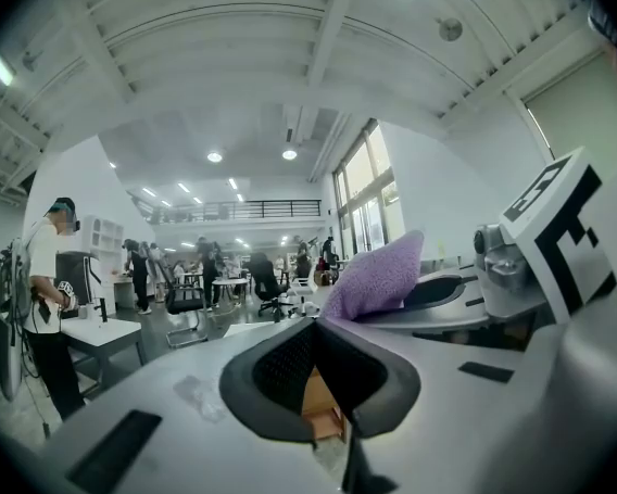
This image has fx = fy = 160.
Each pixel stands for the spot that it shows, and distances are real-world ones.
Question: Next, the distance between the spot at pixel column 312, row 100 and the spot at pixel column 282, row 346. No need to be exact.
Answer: Approx. 1.9 m

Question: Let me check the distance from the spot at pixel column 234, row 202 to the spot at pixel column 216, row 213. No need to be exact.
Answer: Approx. 0.8 m

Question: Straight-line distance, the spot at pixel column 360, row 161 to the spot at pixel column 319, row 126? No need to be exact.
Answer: Approx. 1.7 m

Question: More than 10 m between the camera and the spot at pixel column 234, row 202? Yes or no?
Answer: No

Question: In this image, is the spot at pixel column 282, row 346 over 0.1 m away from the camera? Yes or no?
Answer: No

